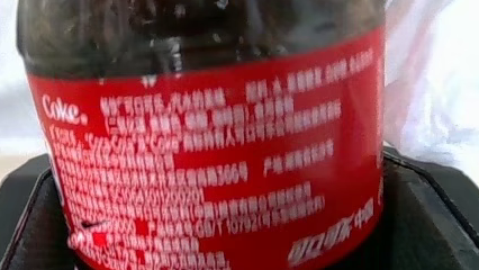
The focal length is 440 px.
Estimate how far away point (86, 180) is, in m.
0.062
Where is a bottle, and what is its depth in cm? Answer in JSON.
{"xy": [187, 120], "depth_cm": 5.4}
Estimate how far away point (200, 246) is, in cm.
5.9
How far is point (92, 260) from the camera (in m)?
0.066
